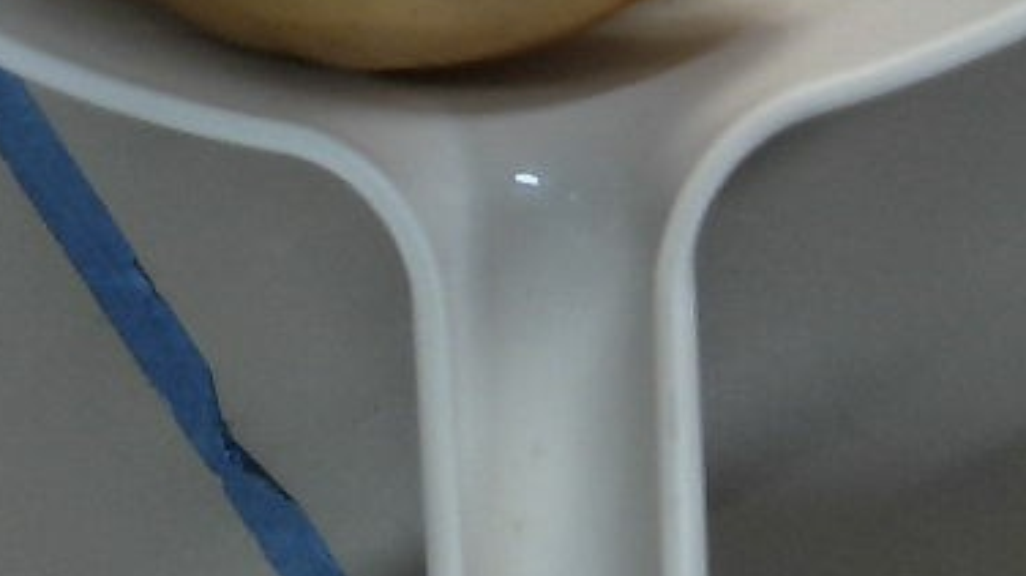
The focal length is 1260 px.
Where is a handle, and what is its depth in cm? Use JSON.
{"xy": [555, 337], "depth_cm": 14.3}
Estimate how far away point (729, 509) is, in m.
0.200
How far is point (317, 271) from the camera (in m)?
0.201
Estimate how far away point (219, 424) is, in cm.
20.7
